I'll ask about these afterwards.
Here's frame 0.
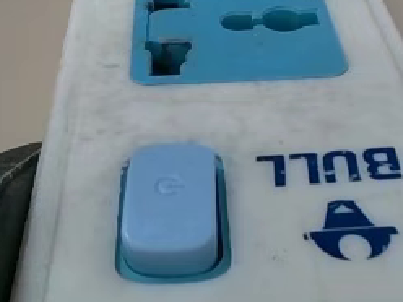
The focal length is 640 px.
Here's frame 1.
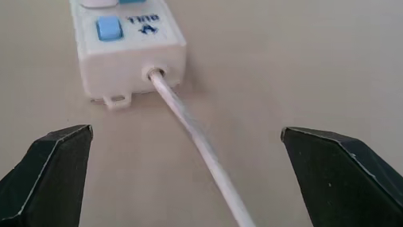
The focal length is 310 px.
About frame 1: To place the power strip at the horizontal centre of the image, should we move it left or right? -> right
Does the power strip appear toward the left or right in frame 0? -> right
